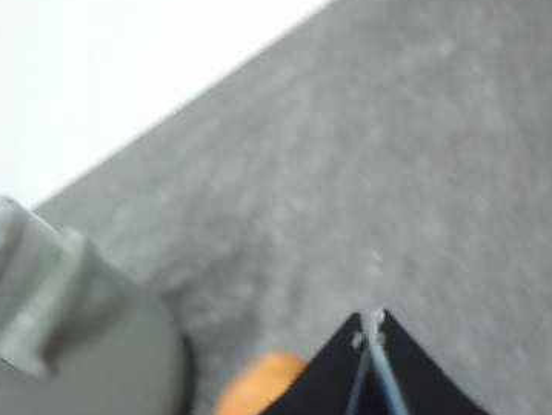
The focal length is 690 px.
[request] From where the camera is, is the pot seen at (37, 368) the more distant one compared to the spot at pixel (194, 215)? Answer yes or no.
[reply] no
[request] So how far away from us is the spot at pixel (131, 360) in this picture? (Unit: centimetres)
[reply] 37.9 cm
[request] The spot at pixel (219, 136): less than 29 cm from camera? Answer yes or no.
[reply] no
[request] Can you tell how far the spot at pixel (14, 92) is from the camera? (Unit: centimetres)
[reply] 94.7 cm
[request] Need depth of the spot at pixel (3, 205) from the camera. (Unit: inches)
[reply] 17.0 in
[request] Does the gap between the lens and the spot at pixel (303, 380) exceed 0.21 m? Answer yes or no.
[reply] no
